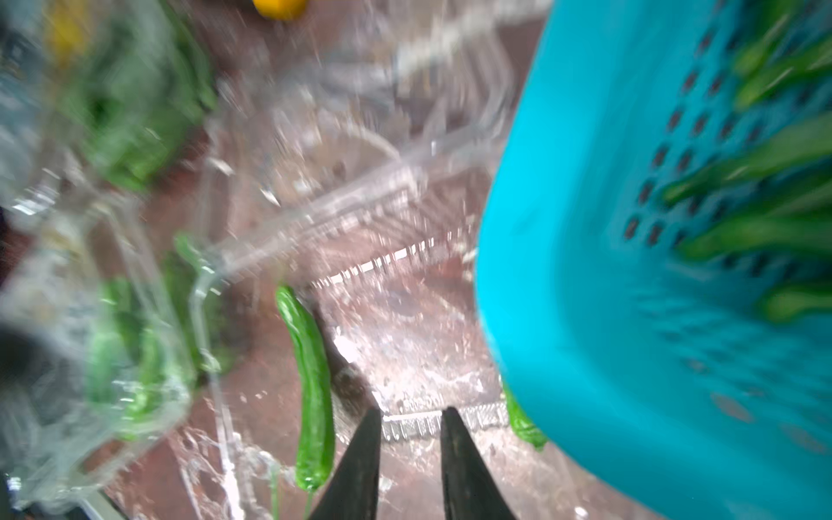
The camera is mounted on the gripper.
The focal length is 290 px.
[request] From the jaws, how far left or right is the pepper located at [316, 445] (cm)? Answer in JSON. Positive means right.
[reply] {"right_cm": -5.0}
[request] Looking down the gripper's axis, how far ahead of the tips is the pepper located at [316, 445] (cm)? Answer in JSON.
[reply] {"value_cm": 3.5}
